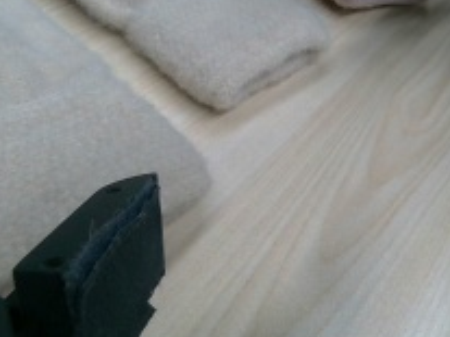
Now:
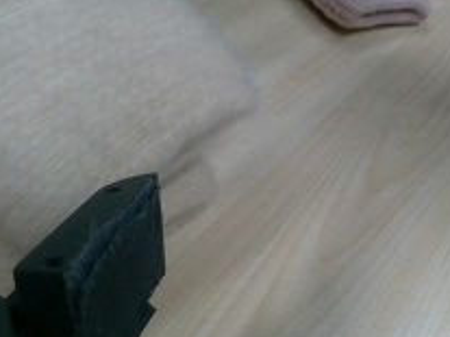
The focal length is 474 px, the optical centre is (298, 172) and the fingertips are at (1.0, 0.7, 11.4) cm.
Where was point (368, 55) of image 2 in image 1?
[368, 37]
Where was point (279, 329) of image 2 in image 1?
out of view
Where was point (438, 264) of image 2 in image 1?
[444, 264]
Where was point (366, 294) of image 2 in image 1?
[370, 298]
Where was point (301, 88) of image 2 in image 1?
[297, 71]
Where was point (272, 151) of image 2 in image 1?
[268, 140]
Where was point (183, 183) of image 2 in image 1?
[173, 177]
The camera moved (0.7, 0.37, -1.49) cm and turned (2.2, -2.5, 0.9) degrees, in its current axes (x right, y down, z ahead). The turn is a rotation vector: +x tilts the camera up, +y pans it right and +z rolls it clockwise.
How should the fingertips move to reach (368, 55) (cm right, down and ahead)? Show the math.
Match in image 1: (368, 37)
Lens distortion: small
With the camera's turn undone = (368, 37) rotated by (-2.2, 2.5, -0.9) degrees = (386, 54)
Disparity in x = 386 − 368 = 18 px
Pixels from centre = 386 − 298 = 88 px
Depth = (focal length × move right − pixels from centre × move ahead) ÷ disparity = (474 × 0.7 − 88 × (-1.49)) ÷ 18 = (331.8 − (-131.12)) ÷ 18 = 462.92 ÷ 18 = 25.7 cm
Right of the camera = (x − centre x) × depth ÷ focal length = (368 − 298) × 25.7 ÷ 474 = 3.8 cm
Down from the camera = (y − centre y) × depth ÷ focal length = (55 − 172) × 25.7 ÷ 474 = -6.3 cm
From the fingertips = (right, down, depth) − fingertips = (3.8, -6.3, 25.7) − (1.0, 0.7, 11.4) = (2.8, -7.0, 14.3) cm
Between the fingers? no
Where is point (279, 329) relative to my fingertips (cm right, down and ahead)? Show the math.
Match in image 1: out of view, so can't triangulate
Depth ≈ 15.1 cm
Right of the camera = (x − centre x) × depth ÷ focal length = (279 − 298) × 15.1 ÷ 474 = -0.6 cm
Down from the camera = (y − centre y) × depth ÷ focal length = (329 − 172) × 15.1 ÷ 474 = 5.0 cm
From the fingertips = (right, down, depth) − fingertips = (-0.6, 5.0, 15.1) − (1.0, 0.7, 11.4) = (-1.6, 4.3, 3.7) cm
Between the fingers? no
